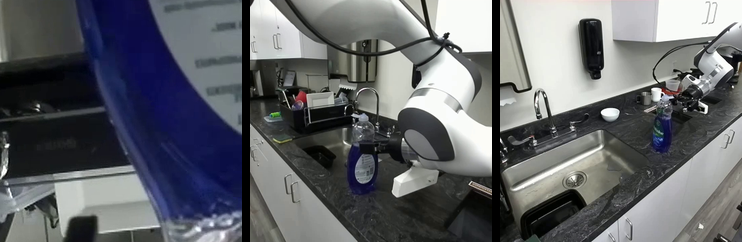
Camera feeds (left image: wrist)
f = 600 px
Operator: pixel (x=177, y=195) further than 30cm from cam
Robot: no
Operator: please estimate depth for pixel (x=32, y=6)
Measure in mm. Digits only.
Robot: 888
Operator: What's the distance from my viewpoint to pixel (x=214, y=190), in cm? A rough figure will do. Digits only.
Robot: 18
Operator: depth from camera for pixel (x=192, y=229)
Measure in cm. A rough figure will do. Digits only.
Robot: 19
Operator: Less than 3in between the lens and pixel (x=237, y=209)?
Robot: no
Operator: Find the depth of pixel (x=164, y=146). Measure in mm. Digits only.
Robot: 186
